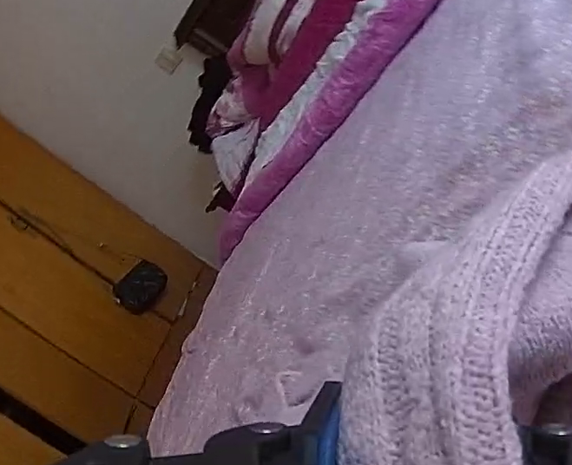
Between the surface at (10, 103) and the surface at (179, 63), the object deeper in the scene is the surface at (10, 103).
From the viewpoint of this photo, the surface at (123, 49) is 251 centimeters away.
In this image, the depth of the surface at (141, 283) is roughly 274 centimeters.
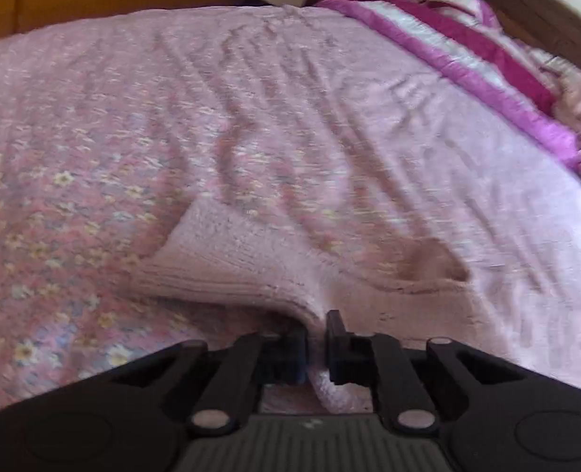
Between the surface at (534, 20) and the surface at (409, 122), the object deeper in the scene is the surface at (534, 20).
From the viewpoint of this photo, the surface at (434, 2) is 127 centimeters away.
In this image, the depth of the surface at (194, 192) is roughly 22 centimeters.
